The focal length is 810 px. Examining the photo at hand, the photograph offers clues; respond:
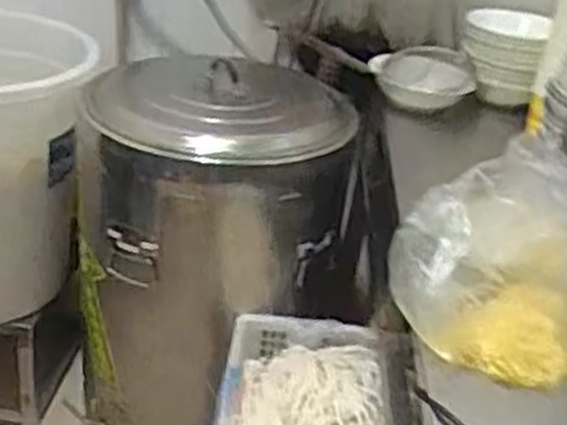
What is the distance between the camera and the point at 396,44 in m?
1.560

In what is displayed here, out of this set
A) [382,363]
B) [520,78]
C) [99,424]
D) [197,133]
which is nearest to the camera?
[382,363]

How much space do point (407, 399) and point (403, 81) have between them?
58.7 centimetres

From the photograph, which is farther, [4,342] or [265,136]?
[4,342]

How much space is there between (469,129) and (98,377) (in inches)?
33.23

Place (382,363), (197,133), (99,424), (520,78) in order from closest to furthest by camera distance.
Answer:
(382,363) < (197,133) < (520,78) < (99,424)

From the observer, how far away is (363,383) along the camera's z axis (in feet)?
3.935

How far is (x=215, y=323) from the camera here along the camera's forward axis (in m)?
1.416

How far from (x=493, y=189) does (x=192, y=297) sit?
25.80 inches

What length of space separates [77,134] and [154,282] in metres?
0.290

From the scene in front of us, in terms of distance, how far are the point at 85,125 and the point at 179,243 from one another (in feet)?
0.832

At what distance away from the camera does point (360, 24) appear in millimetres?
1574

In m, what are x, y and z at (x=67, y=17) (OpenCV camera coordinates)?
(-0.516, -0.464, 1.942)

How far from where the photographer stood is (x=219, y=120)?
1.282m

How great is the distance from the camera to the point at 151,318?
1.425 metres

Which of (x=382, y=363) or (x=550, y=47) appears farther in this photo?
(x=550, y=47)

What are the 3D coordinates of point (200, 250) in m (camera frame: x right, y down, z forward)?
(-0.134, 0.062, 1.301)

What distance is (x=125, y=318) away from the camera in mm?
1442

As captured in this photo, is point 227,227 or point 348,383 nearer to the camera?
point 348,383

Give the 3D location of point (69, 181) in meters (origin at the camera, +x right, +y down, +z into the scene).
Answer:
(-0.390, -0.056, 1.480)

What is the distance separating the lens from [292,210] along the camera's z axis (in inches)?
52.59

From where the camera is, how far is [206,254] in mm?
1304

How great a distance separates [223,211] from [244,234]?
8.5 centimetres
